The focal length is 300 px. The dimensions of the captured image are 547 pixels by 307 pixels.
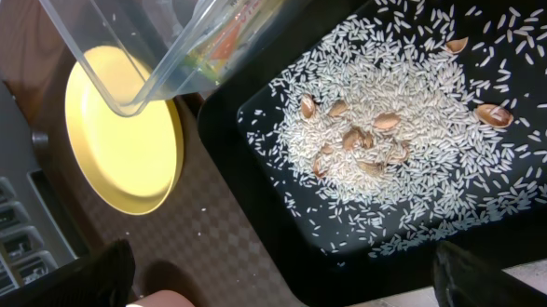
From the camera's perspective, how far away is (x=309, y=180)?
0.819ft

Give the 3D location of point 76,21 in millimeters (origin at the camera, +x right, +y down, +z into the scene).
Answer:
(-130, -87, 201)

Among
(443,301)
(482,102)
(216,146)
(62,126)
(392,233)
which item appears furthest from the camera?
(62,126)

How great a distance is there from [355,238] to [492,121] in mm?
127

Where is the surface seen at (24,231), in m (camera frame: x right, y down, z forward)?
(-0.330, 0.103, 0.403)

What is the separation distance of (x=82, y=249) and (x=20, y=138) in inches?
7.53

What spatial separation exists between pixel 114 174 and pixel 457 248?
387 mm

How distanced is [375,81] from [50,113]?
1.428 ft

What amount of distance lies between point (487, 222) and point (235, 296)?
252 mm

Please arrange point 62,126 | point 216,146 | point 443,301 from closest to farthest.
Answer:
1. point 443,301
2. point 216,146
3. point 62,126

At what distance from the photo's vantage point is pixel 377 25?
198 millimetres

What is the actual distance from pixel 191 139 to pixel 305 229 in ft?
0.466

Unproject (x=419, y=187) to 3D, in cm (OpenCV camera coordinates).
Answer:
(10.2, 2.4, 20.8)

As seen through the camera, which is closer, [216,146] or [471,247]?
[471,247]

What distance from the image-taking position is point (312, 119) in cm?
23.5

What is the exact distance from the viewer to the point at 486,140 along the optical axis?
0.597 ft

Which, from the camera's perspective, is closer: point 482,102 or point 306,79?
point 482,102

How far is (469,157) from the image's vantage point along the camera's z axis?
0.189 metres

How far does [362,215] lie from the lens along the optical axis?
23.4cm

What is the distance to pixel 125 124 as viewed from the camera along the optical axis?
34.8 cm

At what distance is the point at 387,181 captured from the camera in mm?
218

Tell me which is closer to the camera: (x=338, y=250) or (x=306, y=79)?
(x=306, y=79)

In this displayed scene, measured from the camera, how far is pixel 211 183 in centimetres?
30.5
